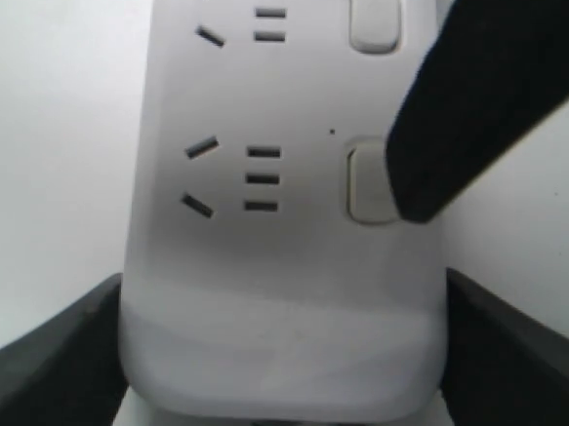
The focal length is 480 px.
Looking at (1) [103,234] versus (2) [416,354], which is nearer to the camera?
(2) [416,354]

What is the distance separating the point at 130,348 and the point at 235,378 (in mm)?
22

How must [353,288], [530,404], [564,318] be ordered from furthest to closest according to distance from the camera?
1. [564,318]
2. [353,288]
3. [530,404]

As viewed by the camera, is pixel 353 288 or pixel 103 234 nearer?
pixel 353 288

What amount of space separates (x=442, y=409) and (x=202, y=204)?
0.274ft

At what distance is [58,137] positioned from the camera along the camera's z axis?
14.4 centimetres

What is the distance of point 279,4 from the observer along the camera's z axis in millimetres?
107

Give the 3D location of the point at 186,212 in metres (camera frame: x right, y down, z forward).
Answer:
(-0.020, 0.000, 0.098)

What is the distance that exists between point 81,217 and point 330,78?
0.083 m

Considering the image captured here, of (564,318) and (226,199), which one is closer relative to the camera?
(226,199)

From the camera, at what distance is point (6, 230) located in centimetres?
13.9

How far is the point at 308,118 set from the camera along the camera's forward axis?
0.335 ft

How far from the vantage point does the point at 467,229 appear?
0.452ft

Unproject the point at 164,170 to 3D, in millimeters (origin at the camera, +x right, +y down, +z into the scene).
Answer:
(-25, -9, 99)

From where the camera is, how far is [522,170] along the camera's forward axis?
0.140 m

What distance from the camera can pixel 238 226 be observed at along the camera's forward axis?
3.86 inches

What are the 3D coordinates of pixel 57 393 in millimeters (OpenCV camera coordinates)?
(-37, 29, 78)

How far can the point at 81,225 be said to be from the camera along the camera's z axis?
0.456ft

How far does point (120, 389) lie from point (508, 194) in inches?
4.49

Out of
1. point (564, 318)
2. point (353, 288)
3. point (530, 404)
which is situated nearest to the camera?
point (530, 404)

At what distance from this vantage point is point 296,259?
97mm

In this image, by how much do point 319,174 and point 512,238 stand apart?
2.71 inches

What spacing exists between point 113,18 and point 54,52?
0.84 inches
